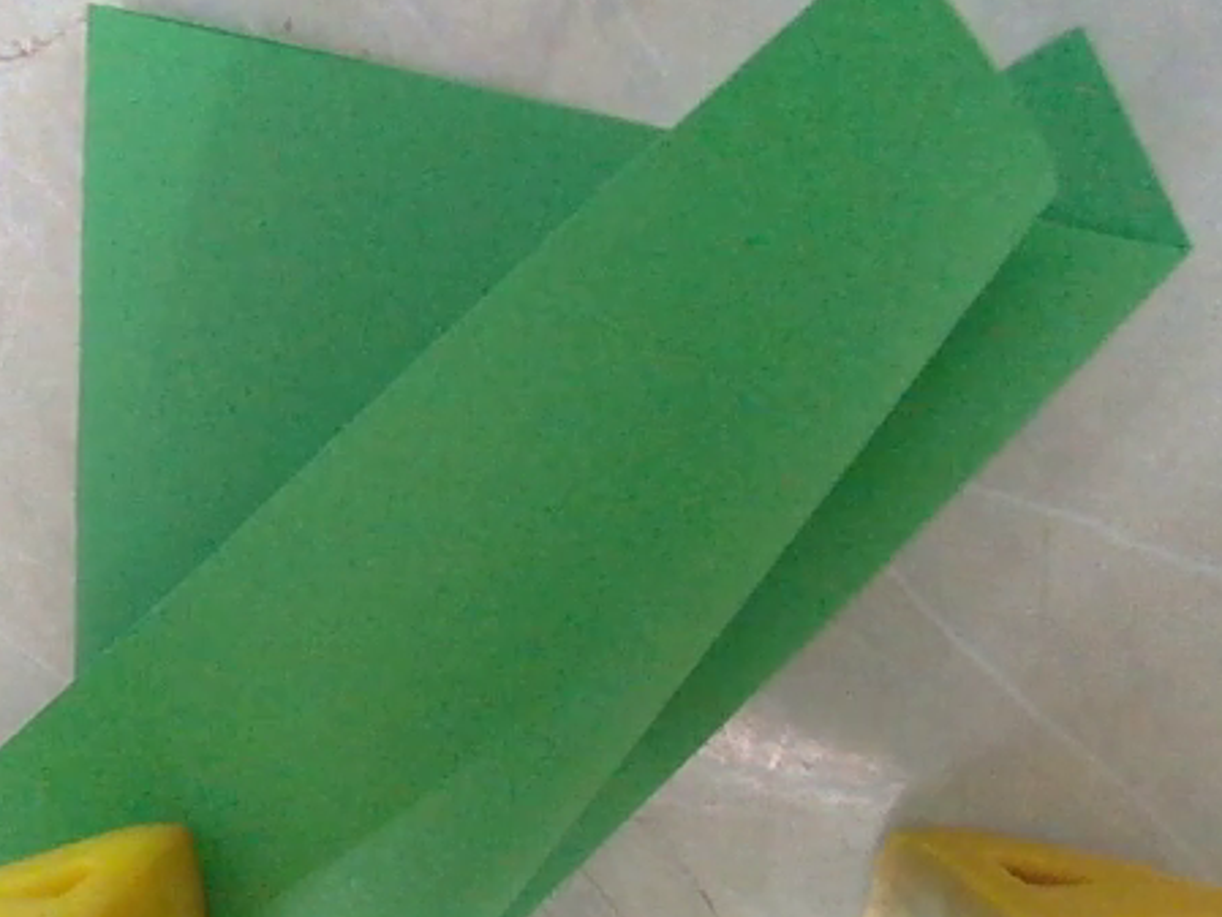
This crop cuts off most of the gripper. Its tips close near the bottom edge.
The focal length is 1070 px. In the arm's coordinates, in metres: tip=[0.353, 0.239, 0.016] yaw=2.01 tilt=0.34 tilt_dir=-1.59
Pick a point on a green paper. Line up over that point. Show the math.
Green paper: pixel (412, 665)
Spot straight below the gripper: (546, 880)
Gap right in the image ≈ -0.006 m
Gap up in the image ≈ 0.026 m
Image right, in the arm's axes = (cos(yaw), sin(yaw)) = (cos(2.01), sin(2.01)) = (-0.425, 0.905)
Image up, in the arm's axes = (-sin(yaw), cos(yaw)) = (-0.905, -0.425)
Move = gap right * image right + gap up * image up = -0.006 * (-0.425, 0.905) + 0.026 * (-0.905, -0.425) = (-0.021, -0.016) m
Goal = tip + move = (0.353, 0.239) + (-0.021, -0.016) = (0.332, 0.223) m
Distance to move = sqrt((-0.021)^2 + (-0.016)^2) = 0.026 m
Lined up already (within 0.02 m)? 0.026 >= 0.02, so no
